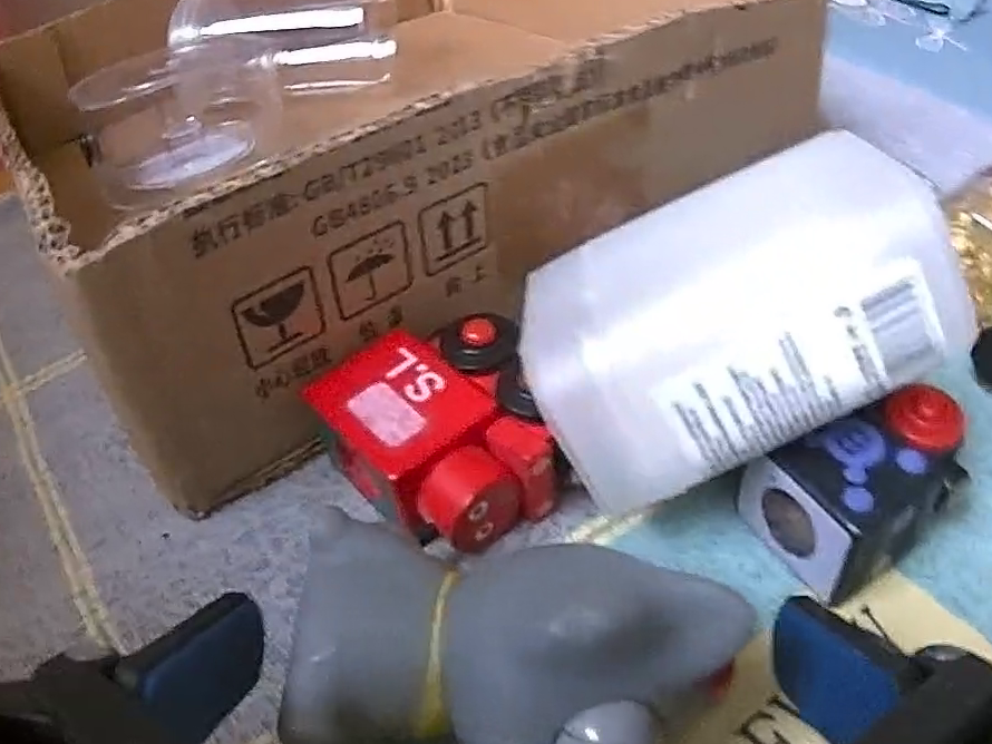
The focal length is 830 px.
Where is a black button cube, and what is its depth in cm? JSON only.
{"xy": [856, 483], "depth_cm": 15.7}
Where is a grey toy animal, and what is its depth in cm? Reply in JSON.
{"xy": [566, 651], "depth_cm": 11.2}
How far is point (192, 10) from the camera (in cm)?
29.7
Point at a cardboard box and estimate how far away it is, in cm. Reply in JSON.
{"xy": [488, 183], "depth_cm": 19.2}
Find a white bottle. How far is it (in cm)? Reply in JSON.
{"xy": [756, 350], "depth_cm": 14.2}
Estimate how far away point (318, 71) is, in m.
0.327
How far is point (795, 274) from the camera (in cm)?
13.9
